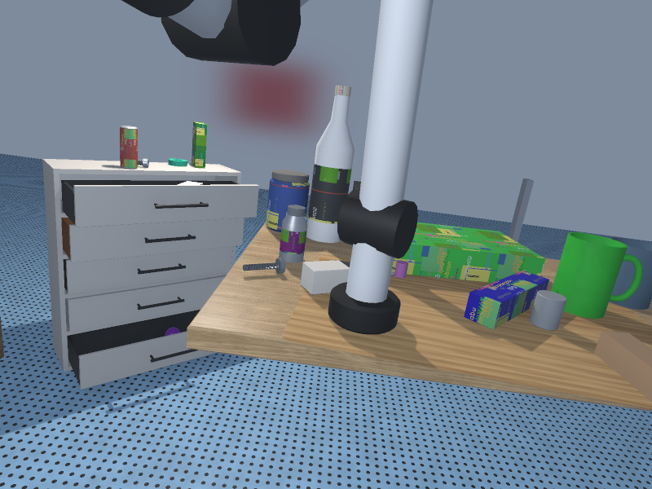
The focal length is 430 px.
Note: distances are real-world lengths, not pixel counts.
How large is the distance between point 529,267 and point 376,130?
454 millimetres

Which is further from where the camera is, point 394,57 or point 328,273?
point 328,273

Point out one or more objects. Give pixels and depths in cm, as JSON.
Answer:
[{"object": "mug", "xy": [592, 274], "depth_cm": 64.7}, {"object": "bottle", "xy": [293, 235], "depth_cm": 72.0}, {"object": "cylinder", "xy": [401, 269], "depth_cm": 72.3}]

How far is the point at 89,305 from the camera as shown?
1429 mm

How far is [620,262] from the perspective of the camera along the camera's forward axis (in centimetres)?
64.7

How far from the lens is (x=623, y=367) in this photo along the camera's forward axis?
1.649 ft

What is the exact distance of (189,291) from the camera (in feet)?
5.424

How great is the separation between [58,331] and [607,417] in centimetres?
198.2

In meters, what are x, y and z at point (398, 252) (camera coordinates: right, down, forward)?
(0.083, 0.009, 0.501)

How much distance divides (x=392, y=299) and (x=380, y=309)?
0.123ft

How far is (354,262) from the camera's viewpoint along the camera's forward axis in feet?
1.715

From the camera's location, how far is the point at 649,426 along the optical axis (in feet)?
5.201

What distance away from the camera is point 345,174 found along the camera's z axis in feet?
2.779

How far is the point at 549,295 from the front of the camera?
0.605m

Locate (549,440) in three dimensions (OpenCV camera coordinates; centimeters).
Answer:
(74.3, 65.1, 143.8)

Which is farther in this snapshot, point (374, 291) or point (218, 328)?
point (374, 291)

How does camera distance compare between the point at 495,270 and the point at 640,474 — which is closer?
the point at 495,270

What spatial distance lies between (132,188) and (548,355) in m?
1.146
